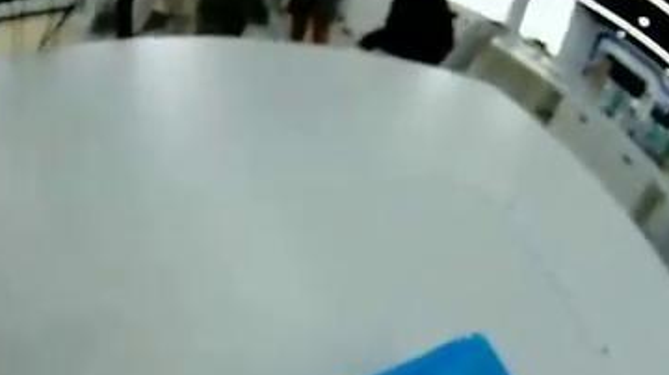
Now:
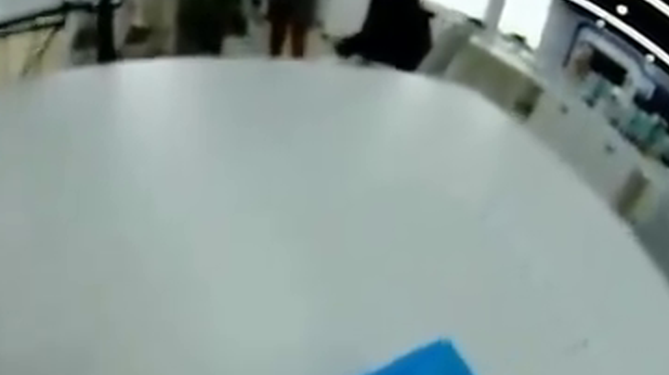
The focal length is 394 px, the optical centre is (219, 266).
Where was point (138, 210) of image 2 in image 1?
[152, 182]
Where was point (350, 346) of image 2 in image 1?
[373, 336]
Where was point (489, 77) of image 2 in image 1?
[511, 78]
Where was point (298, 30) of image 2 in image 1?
[319, 23]
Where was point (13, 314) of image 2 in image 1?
[12, 285]
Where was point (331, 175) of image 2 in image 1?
[355, 159]
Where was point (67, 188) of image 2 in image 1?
[78, 157]
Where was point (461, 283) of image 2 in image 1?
[487, 278]
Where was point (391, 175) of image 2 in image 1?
[416, 164]
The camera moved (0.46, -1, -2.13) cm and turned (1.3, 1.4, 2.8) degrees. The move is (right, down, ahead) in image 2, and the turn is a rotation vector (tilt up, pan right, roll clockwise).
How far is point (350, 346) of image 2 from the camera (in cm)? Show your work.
Same point in image 1: (373, 336)
Lens distortion: too large to triangulate
Depth ≈ 26.4 cm
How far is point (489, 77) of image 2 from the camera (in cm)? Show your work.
Same point in image 1: (511, 78)
Lens distortion: too large to triangulate
Depth ≈ 252.8 cm
